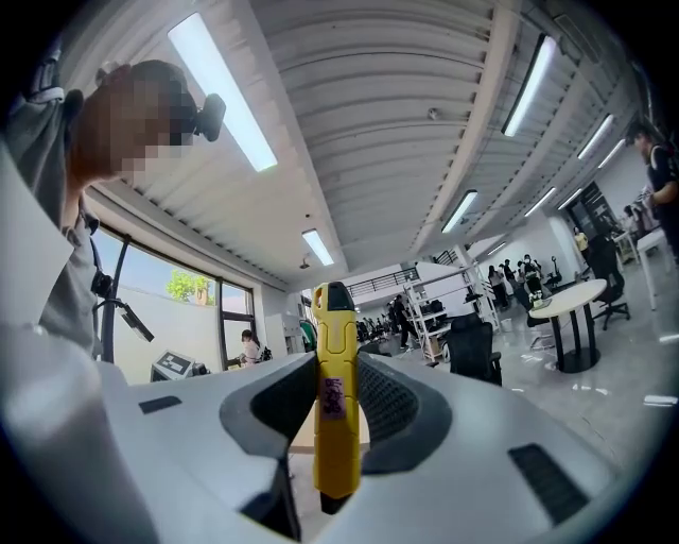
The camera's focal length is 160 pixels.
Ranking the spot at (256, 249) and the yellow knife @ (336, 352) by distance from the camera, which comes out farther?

I think the spot at (256, 249).

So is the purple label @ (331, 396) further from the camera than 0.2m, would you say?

No

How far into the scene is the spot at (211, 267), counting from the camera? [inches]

89.6in, roughly.

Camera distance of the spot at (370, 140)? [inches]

Somewhere near 53.6in.

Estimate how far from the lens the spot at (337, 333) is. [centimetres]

11.0cm from the camera.

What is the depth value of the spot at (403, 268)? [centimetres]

It's 563.5cm away.

